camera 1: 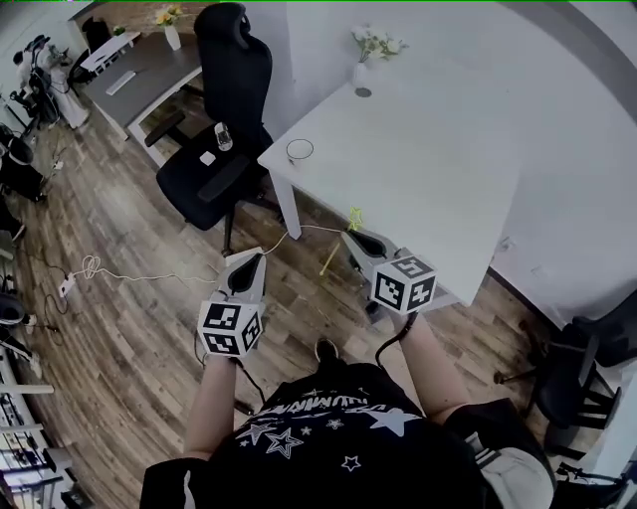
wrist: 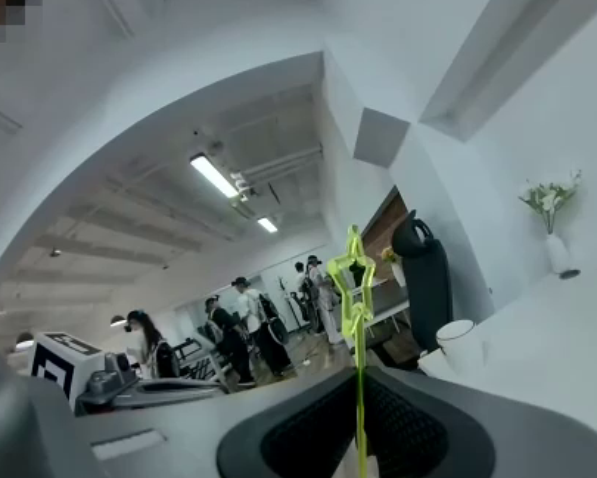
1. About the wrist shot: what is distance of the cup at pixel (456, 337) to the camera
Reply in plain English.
Depth: 11.3in.
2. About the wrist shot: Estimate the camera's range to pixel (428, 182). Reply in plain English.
Somewhere near 31.7in.
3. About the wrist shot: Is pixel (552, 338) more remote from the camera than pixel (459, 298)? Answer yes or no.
No
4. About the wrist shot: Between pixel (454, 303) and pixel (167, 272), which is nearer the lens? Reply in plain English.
Pixel (454, 303) is closer to the camera.
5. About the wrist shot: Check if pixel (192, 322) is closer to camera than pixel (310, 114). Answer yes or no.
No
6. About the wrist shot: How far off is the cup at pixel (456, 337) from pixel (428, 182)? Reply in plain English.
About 28.2in.
